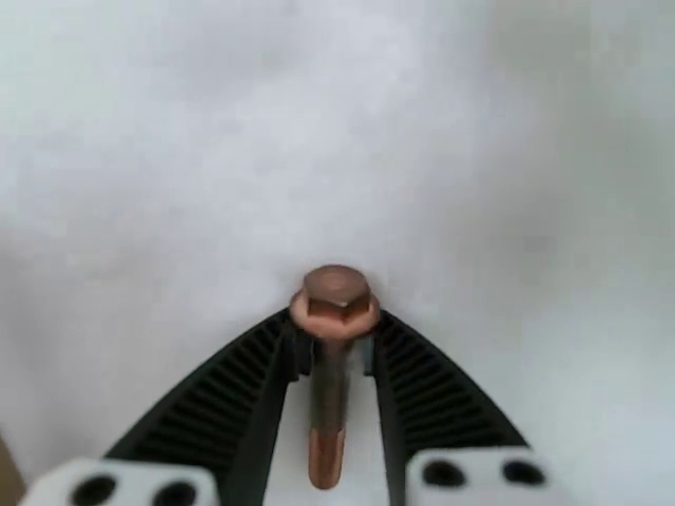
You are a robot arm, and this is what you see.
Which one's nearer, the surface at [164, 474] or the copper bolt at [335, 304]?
surface at [164, 474]
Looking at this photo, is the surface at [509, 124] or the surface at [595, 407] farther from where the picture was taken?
surface at [595, 407]
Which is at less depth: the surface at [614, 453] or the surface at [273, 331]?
surface at [273, 331]
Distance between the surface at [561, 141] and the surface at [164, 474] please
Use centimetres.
10.9
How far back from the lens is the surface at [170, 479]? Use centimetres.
7.1
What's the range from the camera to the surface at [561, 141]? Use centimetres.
11.5
